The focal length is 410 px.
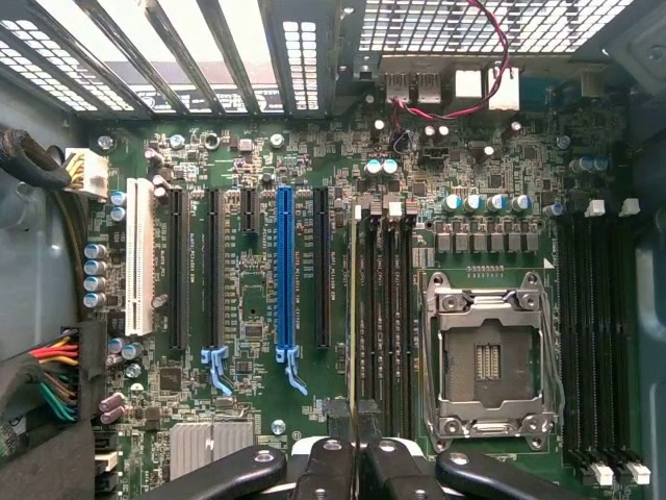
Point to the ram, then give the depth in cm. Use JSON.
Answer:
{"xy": [354, 311], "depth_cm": 23.3}

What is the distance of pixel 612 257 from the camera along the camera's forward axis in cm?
23.9

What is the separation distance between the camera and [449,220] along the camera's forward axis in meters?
0.24

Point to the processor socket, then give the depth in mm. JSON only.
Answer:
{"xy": [490, 359], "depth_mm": 235}

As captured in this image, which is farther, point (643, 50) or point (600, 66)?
point (600, 66)

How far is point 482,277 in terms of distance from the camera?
239mm

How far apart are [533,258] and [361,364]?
0.388ft

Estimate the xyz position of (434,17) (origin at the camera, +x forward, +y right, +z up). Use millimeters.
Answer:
(177, 45, 104)

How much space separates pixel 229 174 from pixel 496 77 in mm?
156

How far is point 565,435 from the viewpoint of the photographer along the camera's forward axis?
0.771 ft

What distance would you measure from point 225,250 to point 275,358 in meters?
0.07

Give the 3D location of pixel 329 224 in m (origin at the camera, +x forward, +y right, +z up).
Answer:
(0.232, -0.002, 0.017)

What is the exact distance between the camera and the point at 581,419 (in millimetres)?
235

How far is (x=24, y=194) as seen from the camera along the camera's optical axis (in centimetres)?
19.1

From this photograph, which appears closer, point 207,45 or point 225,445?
point 207,45

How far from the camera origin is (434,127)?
239 millimetres

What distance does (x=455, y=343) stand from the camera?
0.769 feet

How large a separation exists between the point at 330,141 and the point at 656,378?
23.0 centimetres
